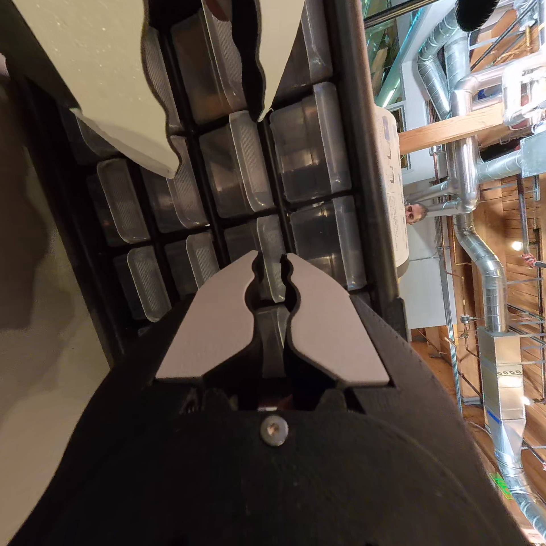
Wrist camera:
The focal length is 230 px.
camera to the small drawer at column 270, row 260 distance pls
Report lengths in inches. 5.6 in.
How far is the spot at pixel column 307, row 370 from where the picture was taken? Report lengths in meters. 0.068 m.
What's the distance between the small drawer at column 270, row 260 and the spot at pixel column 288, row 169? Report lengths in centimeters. 5.6 cm.
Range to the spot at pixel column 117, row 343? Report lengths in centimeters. 17.3 cm.
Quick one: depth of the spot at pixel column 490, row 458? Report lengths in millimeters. 3680 mm.
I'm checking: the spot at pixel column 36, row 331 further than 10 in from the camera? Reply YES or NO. NO.
